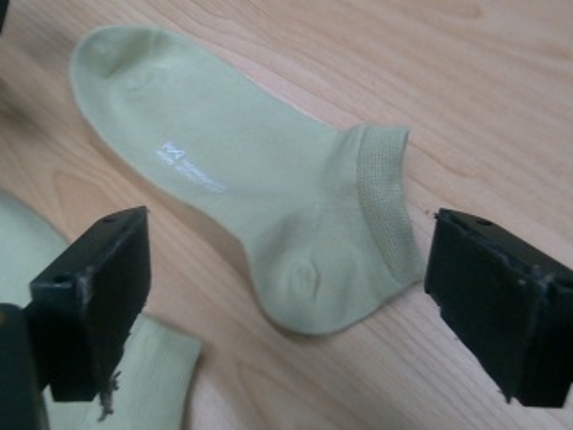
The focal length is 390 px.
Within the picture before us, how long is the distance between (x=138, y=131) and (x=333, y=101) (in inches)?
3.98

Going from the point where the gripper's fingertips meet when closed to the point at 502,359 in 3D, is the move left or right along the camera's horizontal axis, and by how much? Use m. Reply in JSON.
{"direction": "right", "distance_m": 0.043}

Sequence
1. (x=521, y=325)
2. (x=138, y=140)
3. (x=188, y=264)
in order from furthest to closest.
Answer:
1. (x=138, y=140)
2. (x=188, y=264)
3. (x=521, y=325)

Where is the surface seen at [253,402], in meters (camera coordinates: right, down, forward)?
(-0.013, 0.071, 0.146)

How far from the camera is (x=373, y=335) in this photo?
0.516ft

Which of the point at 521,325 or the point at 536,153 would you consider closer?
the point at 521,325

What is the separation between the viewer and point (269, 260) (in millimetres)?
168

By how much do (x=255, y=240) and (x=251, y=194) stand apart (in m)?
0.023

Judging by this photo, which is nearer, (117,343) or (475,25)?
(117,343)

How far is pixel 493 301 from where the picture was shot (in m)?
0.080

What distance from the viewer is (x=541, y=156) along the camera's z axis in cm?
19.2

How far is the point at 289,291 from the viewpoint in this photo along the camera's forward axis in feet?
0.534

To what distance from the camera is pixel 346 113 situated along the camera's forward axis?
19.9cm

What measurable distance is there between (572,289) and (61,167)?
0.200 meters

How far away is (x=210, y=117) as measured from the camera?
197 millimetres

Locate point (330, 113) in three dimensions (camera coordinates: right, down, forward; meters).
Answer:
(0.022, -0.051, 0.199)

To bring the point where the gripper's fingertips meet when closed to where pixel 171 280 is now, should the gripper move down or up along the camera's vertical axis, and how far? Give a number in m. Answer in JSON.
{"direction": "down", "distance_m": 0.022}

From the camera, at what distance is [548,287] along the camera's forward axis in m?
0.069

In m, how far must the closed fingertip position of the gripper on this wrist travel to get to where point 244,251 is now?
0.060

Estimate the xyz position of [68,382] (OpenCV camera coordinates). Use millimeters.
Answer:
(-38, 30, 65)

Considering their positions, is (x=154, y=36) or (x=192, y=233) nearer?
(x=192, y=233)

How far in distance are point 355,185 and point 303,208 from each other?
0.026 meters

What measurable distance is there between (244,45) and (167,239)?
11.9 cm

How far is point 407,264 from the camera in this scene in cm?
16.9

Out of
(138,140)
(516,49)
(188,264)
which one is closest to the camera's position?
(188,264)

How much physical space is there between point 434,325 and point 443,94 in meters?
0.116

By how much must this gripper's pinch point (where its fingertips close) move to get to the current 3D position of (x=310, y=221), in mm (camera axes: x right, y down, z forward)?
(12, -4, 63)
